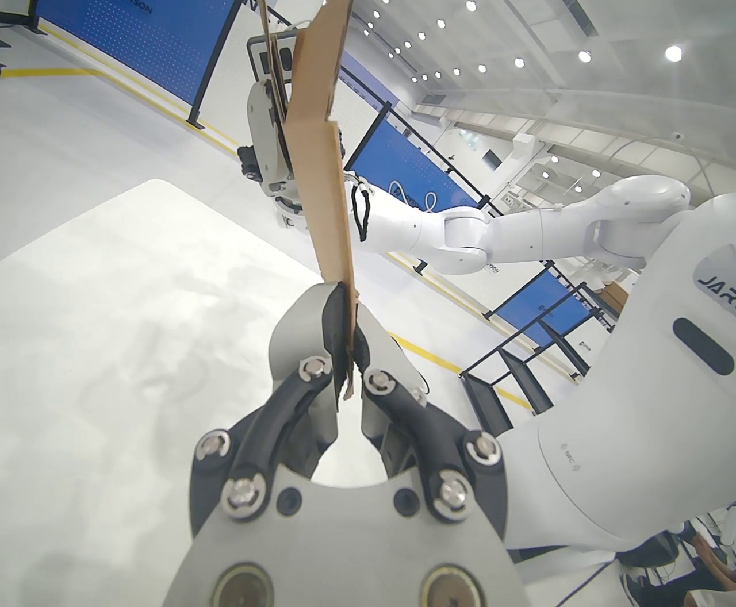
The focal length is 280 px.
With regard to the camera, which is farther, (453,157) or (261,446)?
(453,157)

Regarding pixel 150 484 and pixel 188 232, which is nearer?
pixel 150 484

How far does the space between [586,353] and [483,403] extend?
2.790 meters

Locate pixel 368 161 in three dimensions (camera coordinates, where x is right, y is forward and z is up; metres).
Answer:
(0.164, 2.721, 1.462)

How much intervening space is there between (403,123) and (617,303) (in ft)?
7.512

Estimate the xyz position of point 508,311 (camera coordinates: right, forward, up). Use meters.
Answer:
(2.198, 3.829, -0.044)

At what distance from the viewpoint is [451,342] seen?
2.616 m

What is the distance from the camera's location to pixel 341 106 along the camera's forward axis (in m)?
2.421

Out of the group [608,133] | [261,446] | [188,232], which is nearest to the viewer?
[261,446]

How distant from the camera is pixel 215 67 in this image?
7.301 feet

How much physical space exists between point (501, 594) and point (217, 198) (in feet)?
7.172

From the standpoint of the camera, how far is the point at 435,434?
0.070 metres

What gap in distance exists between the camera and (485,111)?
16.813 feet

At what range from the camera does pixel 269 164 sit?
0.212m

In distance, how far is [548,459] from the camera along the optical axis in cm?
40.2

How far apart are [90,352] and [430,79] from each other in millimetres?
7266

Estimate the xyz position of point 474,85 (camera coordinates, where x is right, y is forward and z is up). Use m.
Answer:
(2.383, 5.097, 4.324)

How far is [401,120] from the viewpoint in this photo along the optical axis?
254.9 cm

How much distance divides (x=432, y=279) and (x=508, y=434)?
335.2 cm

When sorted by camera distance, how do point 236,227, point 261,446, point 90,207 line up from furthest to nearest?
point 90,207 > point 236,227 > point 261,446

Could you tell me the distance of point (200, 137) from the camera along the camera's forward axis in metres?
2.353

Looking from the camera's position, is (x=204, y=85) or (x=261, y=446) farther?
(x=204, y=85)

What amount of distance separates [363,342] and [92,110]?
261.4 centimetres
